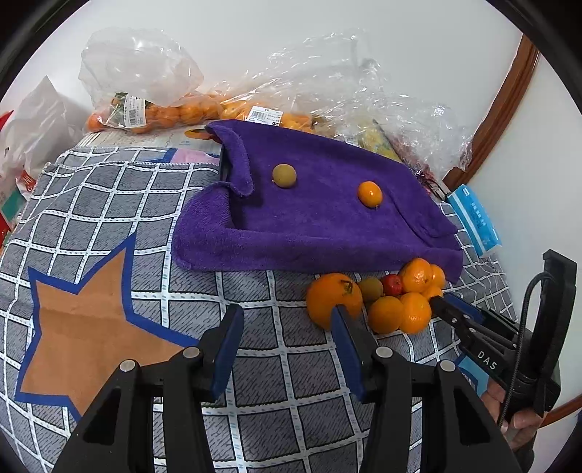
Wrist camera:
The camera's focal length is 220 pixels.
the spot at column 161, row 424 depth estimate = 90 mm.
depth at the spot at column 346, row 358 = 83 mm.
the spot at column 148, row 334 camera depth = 121 mm.
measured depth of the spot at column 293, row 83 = 302 mm.
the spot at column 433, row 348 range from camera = 185 mm.
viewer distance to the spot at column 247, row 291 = 170 mm.
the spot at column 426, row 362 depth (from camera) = 173 mm.
